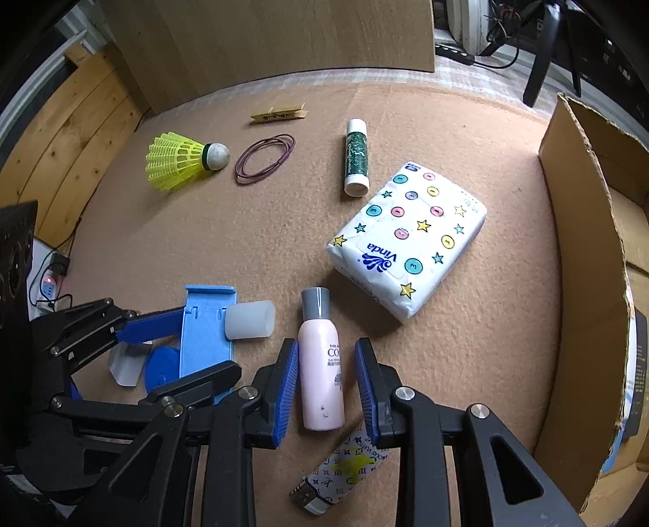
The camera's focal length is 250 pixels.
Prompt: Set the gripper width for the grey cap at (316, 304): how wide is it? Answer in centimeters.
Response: I'd put it at 1.4 centimeters.

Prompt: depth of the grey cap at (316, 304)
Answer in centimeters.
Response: Roughly 12.5 centimeters.

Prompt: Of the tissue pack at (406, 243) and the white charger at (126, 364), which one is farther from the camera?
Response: The white charger lies farther out.

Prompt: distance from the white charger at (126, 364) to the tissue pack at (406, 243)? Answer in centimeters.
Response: Roughly 22.1 centimeters.

